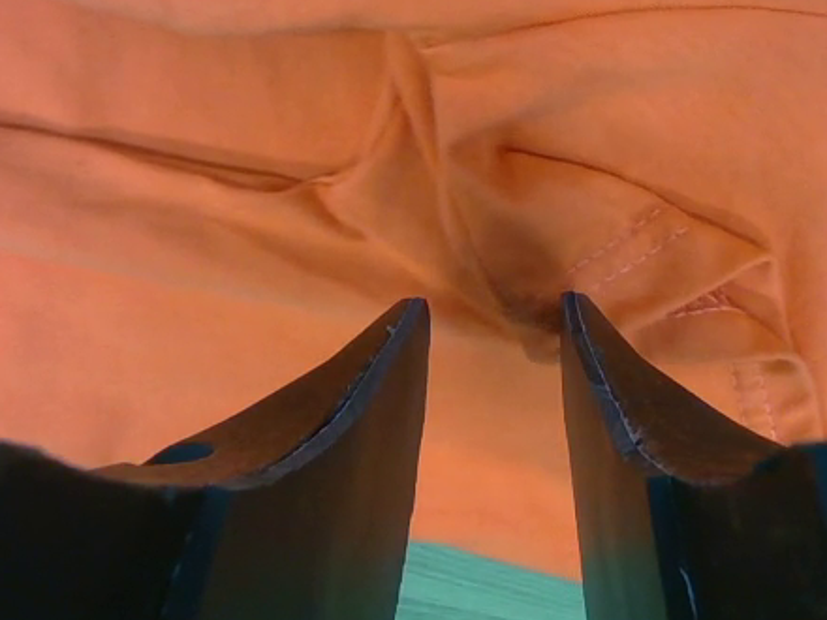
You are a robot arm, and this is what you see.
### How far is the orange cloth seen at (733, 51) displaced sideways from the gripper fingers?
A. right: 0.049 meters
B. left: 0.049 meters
A

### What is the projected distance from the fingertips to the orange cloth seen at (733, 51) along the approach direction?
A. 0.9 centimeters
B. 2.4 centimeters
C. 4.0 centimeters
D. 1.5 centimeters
C

